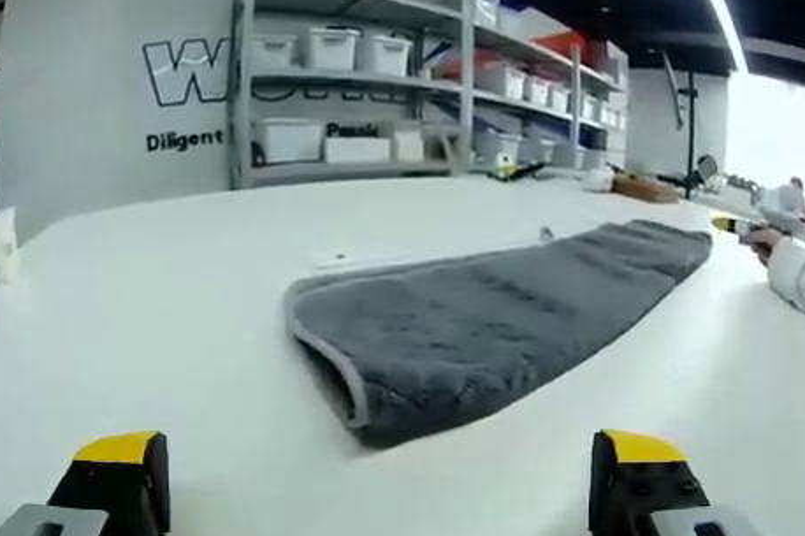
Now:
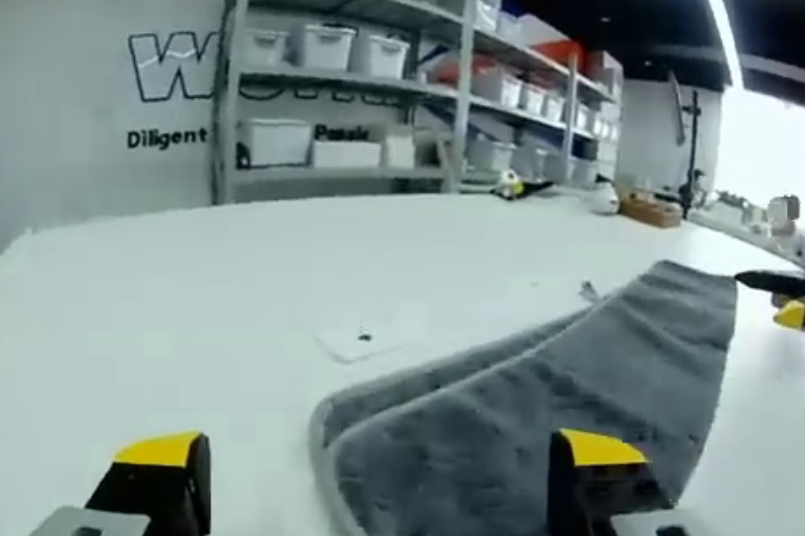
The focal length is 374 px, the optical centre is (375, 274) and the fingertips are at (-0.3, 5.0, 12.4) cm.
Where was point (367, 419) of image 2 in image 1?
[327, 287]
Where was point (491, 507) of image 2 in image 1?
[403, 329]
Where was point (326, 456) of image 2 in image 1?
[292, 303]
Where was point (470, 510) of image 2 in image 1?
[387, 329]
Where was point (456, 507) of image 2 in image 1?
[377, 328]
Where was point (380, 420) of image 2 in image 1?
[336, 288]
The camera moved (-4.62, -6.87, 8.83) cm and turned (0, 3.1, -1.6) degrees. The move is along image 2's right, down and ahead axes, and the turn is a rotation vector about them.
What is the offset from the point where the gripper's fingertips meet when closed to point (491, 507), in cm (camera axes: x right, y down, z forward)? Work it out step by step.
Same point in image 1: (403, 329)
Lens distortion: too large to triangulate
Depth ≈ 13.3 cm
Right of the camera ≈ 5.0 cm
Down from the camera ≈ 10.1 cm
Offset = (right, down, depth) - fingertips = (5.0, 10.1, 13.3) - (-0.3, 5.0, 12.4) = (5.3, 5.1, 0.9) cm
Is that point where the fingertips would close? no
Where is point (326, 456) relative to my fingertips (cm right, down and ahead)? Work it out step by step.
Same point in image 1: (292, 303)
Lens distortion: too large to triangulate
Depth ≈ 16.1 cm
Right of the camera ≈ -2.4 cm
Down from the camera ≈ 8.6 cm
Offset = (right, down, depth) - fingertips = (-2.4, 8.6, 16.1) - (-0.3, 5.0, 12.4) = (-2.1, 3.6, 3.7) cm
Is that point where the fingertips would close? no
